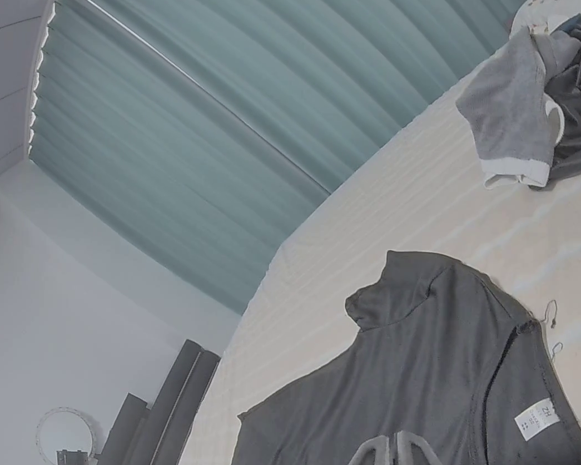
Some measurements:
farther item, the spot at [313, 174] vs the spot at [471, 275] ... spot at [313, 174]
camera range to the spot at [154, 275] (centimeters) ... 256.9
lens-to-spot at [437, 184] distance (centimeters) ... 51.7
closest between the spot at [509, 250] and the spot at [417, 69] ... spot at [509, 250]
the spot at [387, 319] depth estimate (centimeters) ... 35.6
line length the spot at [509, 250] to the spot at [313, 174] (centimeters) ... 150.8
